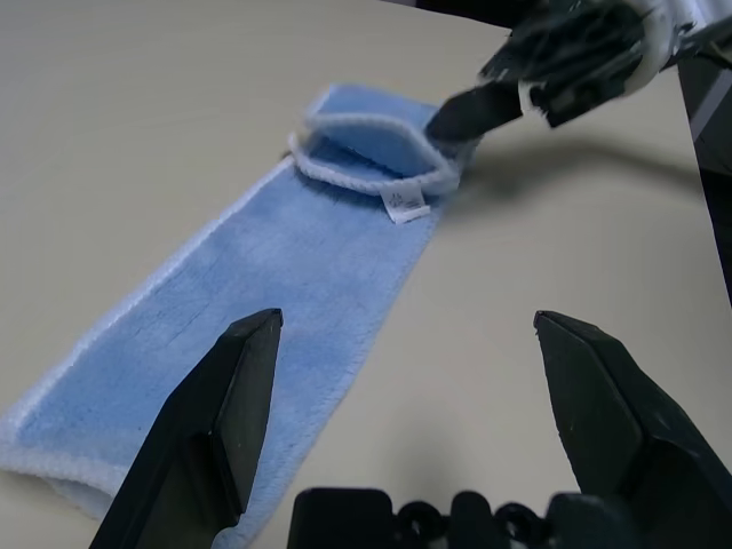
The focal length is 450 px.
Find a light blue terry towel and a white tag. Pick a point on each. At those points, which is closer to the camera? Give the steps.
Light blue terry towel: at (305, 246), depth ≈ 24.2 cm
White tag: at (405, 205), depth ≈ 27.1 cm
Depths: 24.2 < 27.1
Closer: light blue terry towel
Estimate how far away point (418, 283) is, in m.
0.242
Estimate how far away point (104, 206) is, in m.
0.260
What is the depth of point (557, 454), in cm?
18.3
